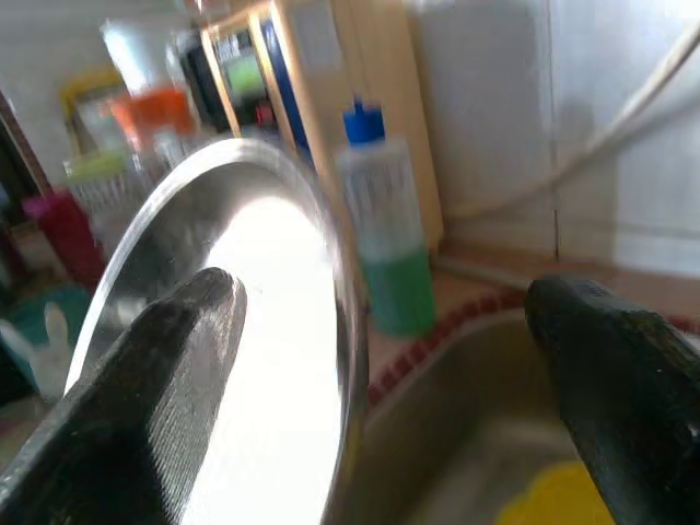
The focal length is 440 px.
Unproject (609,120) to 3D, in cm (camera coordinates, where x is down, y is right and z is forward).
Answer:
(-11.7, 22.2, 37.3)

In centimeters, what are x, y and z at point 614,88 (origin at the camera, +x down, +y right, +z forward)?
(-14.0, 21.9, 36.1)

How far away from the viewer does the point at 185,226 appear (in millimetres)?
191

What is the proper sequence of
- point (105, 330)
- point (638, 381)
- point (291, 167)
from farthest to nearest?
1. point (105, 330)
2. point (291, 167)
3. point (638, 381)

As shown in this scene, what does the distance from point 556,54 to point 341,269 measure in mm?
374

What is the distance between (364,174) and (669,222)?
270 millimetres

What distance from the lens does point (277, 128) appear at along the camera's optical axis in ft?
1.283

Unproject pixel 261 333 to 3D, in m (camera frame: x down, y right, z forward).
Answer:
(0.027, -0.032, 0.160)

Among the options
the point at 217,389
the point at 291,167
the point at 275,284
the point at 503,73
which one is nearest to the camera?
the point at 217,389

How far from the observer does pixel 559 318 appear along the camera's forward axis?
0.086 meters

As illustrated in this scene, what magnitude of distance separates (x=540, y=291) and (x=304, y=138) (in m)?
0.306

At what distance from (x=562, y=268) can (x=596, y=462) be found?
0.407 m

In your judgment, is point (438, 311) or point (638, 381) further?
point (438, 311)

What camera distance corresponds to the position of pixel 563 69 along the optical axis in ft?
1.250

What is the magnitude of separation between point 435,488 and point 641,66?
1.302 ft

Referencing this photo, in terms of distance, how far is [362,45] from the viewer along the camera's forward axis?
375 mm

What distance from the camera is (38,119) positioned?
78.6cm

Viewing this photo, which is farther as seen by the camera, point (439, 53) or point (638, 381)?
point (439, 53)

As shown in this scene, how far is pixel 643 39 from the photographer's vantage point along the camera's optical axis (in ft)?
1.097

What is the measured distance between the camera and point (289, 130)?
38.1cm

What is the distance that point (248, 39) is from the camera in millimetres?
365

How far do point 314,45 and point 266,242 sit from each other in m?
0.238
